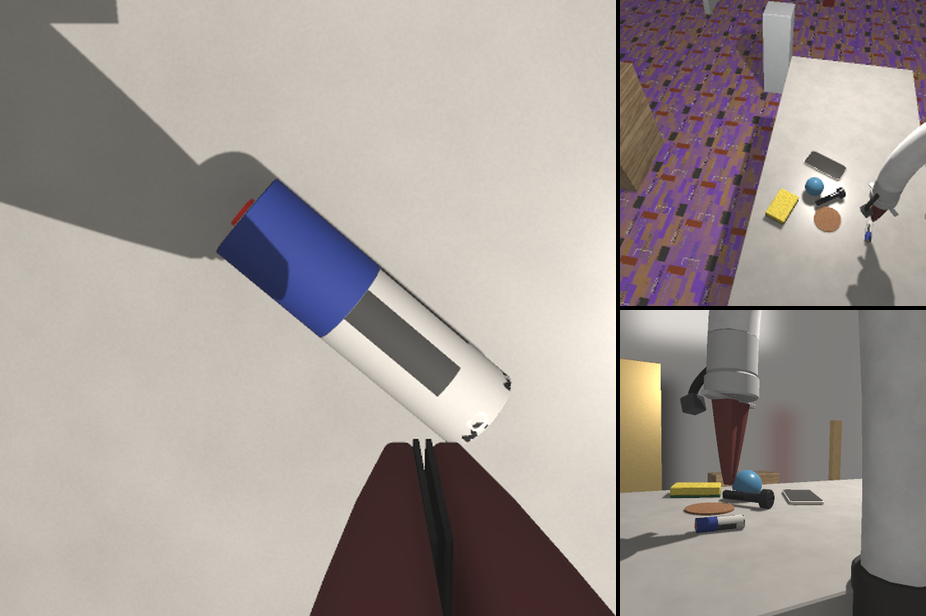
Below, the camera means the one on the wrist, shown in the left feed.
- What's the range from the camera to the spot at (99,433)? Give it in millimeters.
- 196 mm.
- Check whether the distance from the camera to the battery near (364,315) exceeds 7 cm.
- Yes.
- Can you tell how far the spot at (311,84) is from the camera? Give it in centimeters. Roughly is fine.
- 16 cm.
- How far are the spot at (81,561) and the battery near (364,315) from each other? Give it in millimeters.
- 113 mm.
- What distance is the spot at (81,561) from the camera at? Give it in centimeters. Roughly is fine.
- 21 cm.
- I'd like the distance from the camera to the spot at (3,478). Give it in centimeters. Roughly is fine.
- 20 cm.
